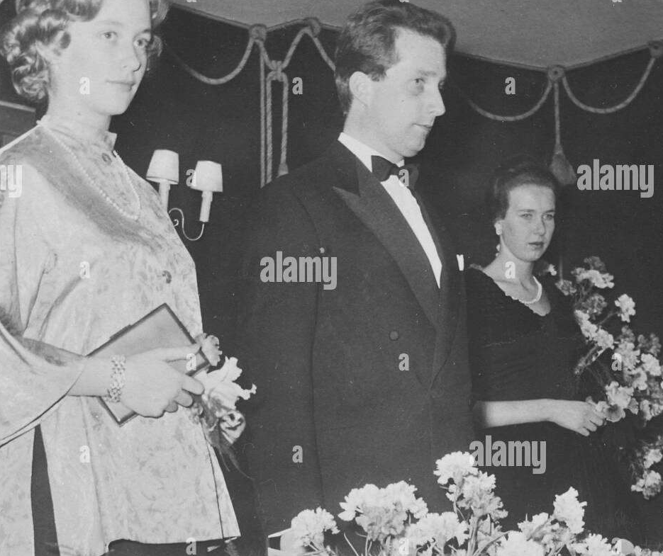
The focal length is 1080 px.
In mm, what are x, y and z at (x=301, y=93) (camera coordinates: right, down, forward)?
(-97, -585, 3434)

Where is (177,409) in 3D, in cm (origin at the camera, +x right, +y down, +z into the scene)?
(-46, 40, 323)

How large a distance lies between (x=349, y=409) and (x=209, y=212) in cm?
75

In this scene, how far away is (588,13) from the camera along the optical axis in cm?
361

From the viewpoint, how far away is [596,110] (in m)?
3.58

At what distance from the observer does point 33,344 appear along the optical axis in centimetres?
314

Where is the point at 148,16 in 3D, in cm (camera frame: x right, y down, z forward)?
(-57, -81, 335)

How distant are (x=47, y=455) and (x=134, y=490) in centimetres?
27

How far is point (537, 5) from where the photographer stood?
3.59m

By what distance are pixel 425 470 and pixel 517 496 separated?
311 millimetres

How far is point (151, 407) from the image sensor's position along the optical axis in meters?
3.20

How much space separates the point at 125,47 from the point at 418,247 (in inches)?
43.0

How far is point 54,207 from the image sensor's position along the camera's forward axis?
10.4 feet

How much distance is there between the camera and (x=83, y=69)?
10.7 feet

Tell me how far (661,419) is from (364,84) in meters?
1.44

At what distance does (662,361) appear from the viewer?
3.53 m

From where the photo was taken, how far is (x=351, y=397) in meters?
3.30

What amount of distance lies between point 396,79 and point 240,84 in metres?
0.49
